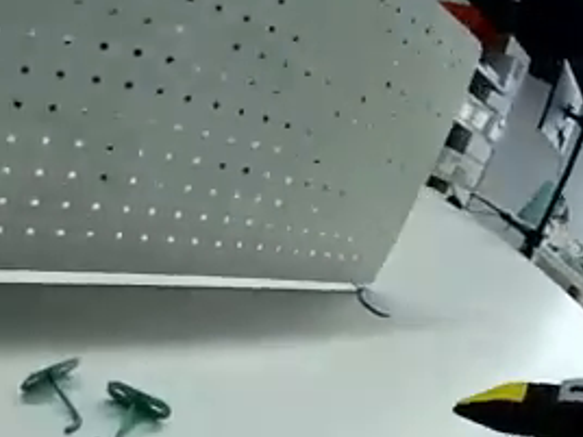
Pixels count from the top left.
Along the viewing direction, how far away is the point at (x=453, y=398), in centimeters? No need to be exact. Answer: 47 centimeters
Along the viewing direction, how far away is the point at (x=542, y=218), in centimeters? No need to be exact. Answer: 195 centimeters
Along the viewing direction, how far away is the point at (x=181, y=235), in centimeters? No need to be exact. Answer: 41 centimeters
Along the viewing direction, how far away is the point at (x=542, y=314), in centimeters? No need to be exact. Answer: 108 centimeters
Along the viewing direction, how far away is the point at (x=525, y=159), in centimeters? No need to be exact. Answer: 433 centimeters
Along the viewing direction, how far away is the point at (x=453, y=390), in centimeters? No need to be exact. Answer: 49 centimeters
